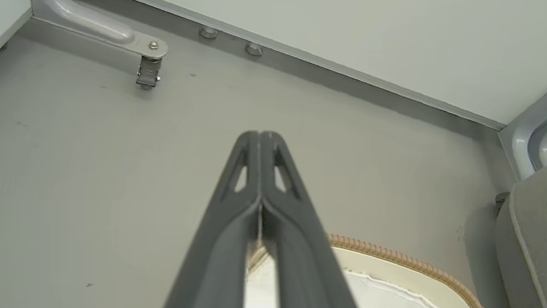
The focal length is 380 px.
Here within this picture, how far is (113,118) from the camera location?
0.616 m

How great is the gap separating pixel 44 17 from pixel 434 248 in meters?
0.768

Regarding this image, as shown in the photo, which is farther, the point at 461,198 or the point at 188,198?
the point at 461,198

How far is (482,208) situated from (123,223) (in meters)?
0.689

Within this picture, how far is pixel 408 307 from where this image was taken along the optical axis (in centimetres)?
48.6

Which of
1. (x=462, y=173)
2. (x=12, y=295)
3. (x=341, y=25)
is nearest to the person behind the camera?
(x=12, y=295)

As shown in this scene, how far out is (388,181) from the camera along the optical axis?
74.6 cm

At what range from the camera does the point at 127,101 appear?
64.7 cm

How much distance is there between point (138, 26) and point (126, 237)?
0.467 metres

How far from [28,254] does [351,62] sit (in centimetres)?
64.0

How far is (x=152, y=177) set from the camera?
57.8 cm

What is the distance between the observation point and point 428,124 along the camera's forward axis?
35.37 inches

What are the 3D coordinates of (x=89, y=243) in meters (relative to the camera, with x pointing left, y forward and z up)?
(0.243, 0.488, -0.120)

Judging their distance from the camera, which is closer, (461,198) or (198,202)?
(198,202)

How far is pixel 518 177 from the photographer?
0.814 m

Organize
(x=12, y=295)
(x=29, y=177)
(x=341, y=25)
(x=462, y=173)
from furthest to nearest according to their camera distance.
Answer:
(x=462, y=173) → (x=341, y=25) → (x=29, y=177) → (x=12, y=295)

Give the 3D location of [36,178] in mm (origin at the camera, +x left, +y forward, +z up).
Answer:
(335, 512, -35)

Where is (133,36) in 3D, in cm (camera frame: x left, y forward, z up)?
(23.7, 62.7, 20.0)

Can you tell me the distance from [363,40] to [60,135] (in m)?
0.559

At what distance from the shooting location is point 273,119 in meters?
0.741

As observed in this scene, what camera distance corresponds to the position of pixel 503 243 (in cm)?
62.9

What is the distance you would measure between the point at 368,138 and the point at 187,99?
0.377 metres
